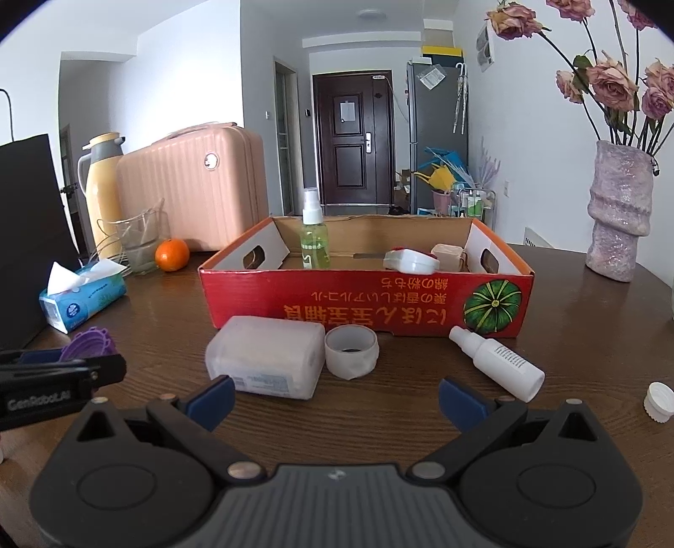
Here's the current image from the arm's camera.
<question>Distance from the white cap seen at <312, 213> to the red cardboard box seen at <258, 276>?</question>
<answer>10.4 cm</answer>
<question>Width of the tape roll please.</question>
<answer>4.3 cm</answer>
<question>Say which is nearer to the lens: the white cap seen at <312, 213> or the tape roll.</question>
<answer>the tape roll</answer>
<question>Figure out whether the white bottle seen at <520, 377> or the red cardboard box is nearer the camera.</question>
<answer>the white bottle</answer>
